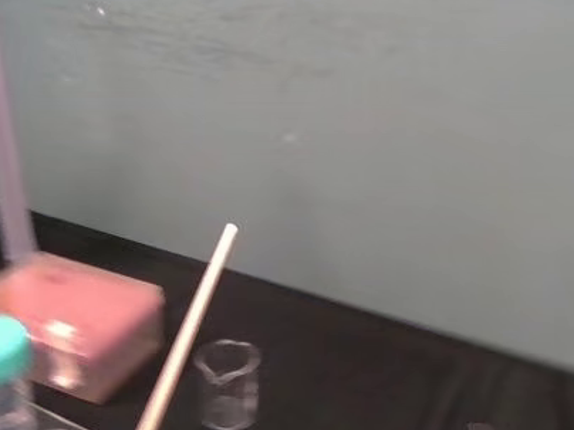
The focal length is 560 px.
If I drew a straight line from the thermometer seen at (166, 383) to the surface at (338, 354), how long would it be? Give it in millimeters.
about 220 millimeters
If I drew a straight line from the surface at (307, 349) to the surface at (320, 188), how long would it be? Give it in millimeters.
about 384 millimeters
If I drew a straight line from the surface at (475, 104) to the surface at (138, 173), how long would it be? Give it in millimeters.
about 555 millimeters
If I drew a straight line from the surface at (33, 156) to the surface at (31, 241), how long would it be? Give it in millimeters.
about 551 millimeters
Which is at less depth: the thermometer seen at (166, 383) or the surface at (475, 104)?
the thermometer seen at (166, 383)
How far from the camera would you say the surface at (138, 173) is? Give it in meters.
about 0.955 meters
